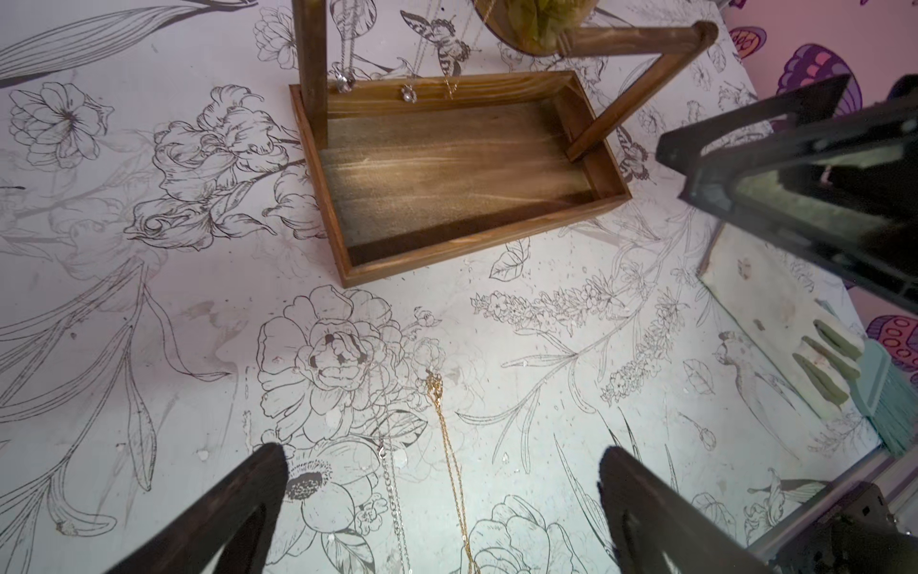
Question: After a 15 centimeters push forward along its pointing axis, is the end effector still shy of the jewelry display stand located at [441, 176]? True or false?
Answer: True

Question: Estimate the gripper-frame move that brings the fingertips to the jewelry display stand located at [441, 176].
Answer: Left 0.3 centimeters; up 3.2 centimeters; forward 25.8 centimeters

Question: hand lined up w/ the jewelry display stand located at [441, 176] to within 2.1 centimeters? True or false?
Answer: False

